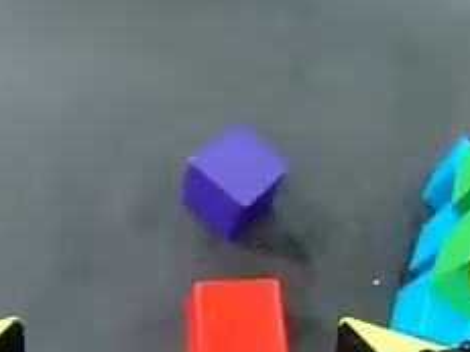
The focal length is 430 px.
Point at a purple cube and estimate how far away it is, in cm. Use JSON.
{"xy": [235, 173], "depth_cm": 16.4}
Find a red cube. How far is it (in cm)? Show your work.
Pixel: (235, 316)
Edges: (188, 330), (284, 326)
Size in the image = sqrt((284 - 188)^2 + (330 - 326)^2) = 96 px
True size ≈ 3.1 cm
Depth = focal length * true size / size in the image = 430 * 3.1 / 96 = 13.9 cm
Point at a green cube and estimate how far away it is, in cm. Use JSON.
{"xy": [452, 275], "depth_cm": 13.1}
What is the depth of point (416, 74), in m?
0.264
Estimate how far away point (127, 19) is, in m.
0.258
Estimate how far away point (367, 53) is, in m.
0.268
